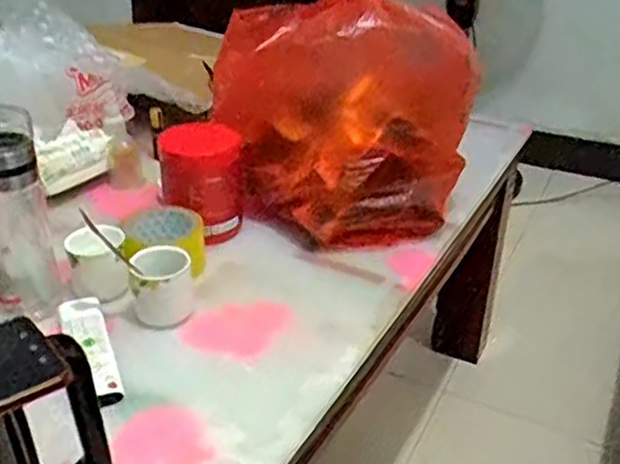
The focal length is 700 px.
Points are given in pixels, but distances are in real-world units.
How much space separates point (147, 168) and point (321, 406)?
0.537 m

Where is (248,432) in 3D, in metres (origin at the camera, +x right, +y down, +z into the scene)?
(-0.056, 0.183, 0.645)

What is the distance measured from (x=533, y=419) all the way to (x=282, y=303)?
0.712 metres

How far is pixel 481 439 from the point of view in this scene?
1.401 m

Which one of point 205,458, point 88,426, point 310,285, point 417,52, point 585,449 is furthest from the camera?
point 585,449

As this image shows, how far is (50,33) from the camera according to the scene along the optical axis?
112.1 cm

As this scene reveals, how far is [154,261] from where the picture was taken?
76.2 centimetres

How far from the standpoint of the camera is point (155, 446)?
0.621m

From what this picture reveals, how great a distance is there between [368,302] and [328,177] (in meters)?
0.169

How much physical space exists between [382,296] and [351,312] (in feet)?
0.134

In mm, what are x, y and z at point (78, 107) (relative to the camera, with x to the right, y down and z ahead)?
(-353, -190, 1066)

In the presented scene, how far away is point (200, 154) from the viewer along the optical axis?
0.857 m

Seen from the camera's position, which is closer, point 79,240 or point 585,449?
point 79,240

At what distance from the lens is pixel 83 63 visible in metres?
1.045

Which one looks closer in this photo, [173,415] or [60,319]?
[173,415]

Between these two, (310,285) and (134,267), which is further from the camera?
(310,285)

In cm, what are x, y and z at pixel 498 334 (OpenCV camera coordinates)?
(38.2, 20.8, 142.8)

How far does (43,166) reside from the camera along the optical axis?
0.958m

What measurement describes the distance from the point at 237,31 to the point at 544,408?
951 mm

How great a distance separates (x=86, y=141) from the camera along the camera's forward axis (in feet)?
3.351

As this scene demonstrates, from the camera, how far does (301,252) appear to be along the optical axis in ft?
2.851

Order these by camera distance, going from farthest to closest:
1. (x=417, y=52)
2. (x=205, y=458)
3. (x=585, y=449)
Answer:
(x=585, y=449) > (x=417, y=52) > (x=205, y=458)

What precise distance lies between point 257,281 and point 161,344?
166 mm
